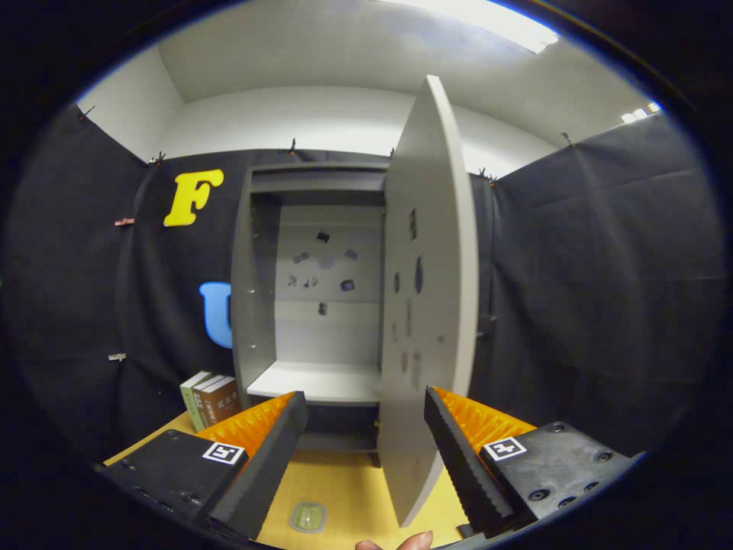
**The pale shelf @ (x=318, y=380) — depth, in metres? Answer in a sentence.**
From where the picture was taken, the pale shelf @ (x=318, y=380) is about 0.631 metres away.

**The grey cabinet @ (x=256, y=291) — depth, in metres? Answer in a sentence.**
From where the picture was taken, the grey cabinet @ (x=256, y=291) is about 0.633 metres away.

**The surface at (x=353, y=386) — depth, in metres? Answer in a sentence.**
From where the picture was taken, the surface at (x=353, y=386) is about 0.591 metres away.

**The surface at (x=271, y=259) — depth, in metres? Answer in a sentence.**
From where the picture was taken, the surface at (x=271, y=259) is about 0.762 metres away.

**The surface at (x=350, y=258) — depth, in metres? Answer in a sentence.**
From where the picture was taken, the surface at (x=350, y=258) is about 0.846 metres away.

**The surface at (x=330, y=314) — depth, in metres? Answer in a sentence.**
From where the picture was taken, the surface at (x=330, y=314) is about 0.817 metres away.

